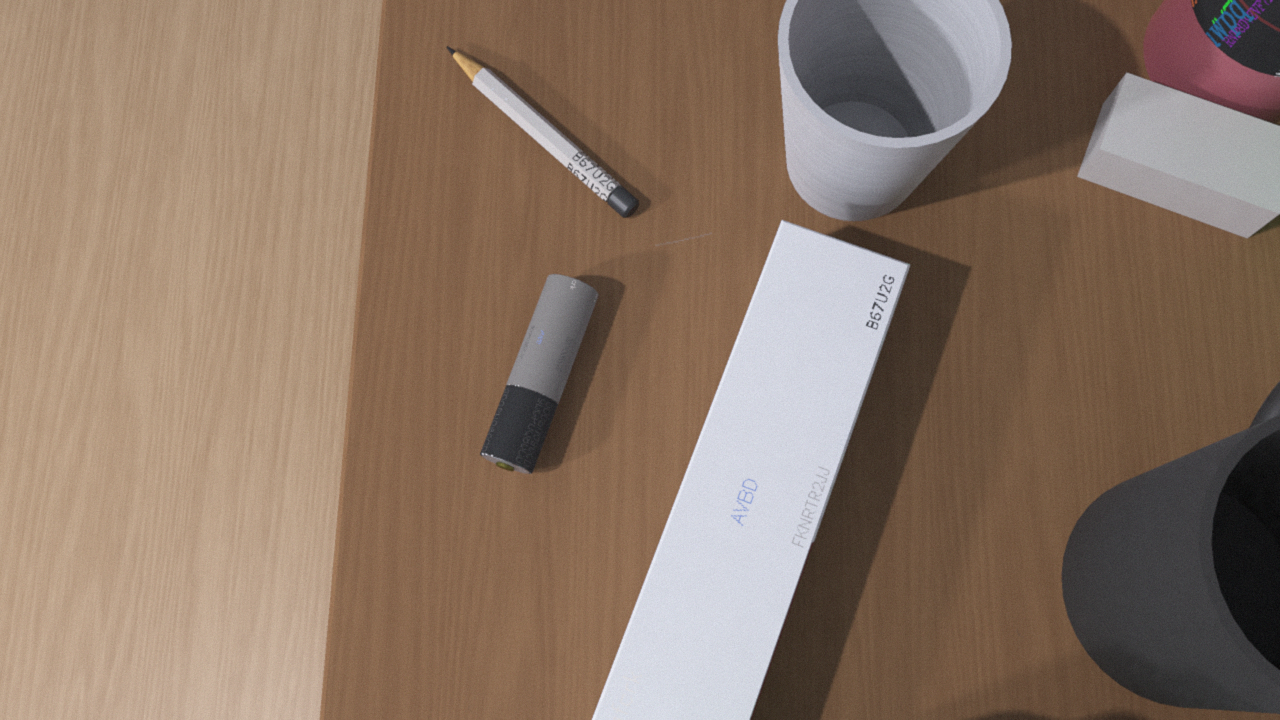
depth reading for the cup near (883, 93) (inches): 16
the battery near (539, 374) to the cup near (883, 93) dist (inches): 6
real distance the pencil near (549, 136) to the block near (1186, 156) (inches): 8
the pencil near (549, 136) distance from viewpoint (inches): 17
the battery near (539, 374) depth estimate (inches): 15
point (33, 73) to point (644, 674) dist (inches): 52
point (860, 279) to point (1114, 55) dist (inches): 6
